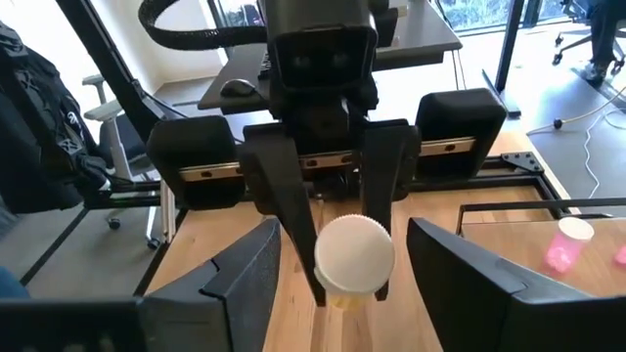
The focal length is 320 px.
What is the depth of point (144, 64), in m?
3.290
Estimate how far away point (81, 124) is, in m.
1.479
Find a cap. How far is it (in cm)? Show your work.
Location: (355, 252)
Endpoints: (314, 254), (394, 254)
Span in the image = 394 - 314 = 80 px
Real span ≈ 2.6 cm
Depth = focal length · real span / span in the image = 320 · 2.6 / 80 = 10.4 cm
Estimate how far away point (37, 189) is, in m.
1.307
